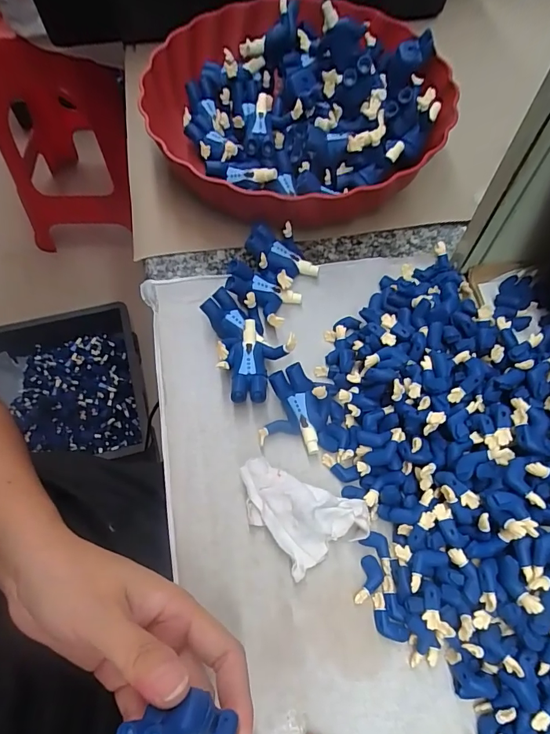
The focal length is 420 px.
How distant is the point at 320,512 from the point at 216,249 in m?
0.228

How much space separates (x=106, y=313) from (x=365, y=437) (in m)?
1.024

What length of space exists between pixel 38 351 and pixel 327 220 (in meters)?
1.016

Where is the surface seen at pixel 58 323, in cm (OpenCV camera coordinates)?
(-58.7, -9.8, 116.3)

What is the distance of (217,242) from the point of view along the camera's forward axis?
1.205ft

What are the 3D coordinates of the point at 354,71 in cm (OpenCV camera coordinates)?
(5.7, -20.9, 37.4)

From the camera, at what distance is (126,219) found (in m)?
1.311

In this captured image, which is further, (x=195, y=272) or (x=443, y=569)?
(x=195, y=272)

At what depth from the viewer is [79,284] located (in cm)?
150.9

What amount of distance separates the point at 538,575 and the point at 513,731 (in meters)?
0.080

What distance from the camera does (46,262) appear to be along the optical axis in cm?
169.6

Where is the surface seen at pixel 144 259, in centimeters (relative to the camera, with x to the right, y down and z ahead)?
(-10.5, -7.8, 35.8)

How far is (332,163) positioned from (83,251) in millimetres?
1220

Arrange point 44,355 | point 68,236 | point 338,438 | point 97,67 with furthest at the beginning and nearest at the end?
point 68,236, point 44,355, point 97,67, point 338,438

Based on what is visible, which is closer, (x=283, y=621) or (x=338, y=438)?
(x=283, y=621)

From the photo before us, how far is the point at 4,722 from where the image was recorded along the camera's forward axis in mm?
162

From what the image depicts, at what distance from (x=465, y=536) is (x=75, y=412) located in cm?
94.3

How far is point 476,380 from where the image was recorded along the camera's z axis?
254 millimetres

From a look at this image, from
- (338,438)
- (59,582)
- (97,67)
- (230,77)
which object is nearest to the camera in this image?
(59,582)

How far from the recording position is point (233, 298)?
319 mm

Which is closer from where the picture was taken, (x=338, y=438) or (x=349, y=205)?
(x=338, y=438)

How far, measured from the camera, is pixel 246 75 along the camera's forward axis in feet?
1.400

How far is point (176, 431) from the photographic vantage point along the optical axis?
278mm
